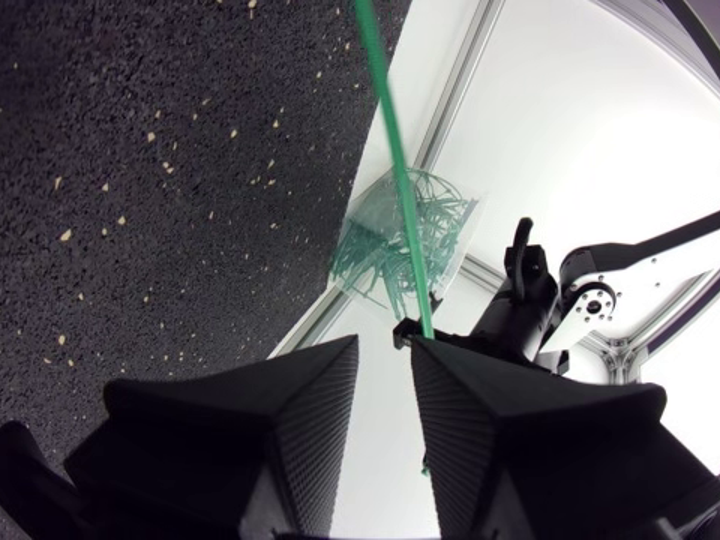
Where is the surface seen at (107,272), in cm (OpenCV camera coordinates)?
(-13.1, 0.3, 14.0)

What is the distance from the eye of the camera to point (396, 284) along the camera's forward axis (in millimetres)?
495

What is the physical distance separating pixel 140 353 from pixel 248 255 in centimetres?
12.1

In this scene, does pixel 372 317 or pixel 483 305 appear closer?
pixel 372 317

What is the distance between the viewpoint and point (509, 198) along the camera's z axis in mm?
710

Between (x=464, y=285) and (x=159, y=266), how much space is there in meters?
0.761

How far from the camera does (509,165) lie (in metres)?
0.663

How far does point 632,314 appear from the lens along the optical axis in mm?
683

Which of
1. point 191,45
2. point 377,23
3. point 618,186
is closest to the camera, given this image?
point 191,45

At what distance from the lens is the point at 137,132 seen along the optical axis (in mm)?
118

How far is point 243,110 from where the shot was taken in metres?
0.174

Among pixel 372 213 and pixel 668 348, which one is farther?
pixel 668 348

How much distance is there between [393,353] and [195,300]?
494 mm

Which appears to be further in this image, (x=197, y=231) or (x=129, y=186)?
(x=197, y=231)

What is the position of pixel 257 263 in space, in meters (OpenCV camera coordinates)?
(-0.093, -0.005, 0.300)

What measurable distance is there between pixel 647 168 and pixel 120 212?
810 mm

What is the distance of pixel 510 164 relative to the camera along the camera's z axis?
660 millimetres

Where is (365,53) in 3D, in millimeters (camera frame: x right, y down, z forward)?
(1, -182, 246)

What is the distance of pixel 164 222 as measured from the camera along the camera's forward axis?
0.166 m

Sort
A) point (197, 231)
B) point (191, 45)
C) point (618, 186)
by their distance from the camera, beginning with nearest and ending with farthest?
1. point (191, 45)
2. point (197, 231)
3. point (618, 186)

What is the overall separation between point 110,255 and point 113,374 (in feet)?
0.299

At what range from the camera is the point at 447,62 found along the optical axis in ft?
1.690

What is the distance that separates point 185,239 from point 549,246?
773 millimetres
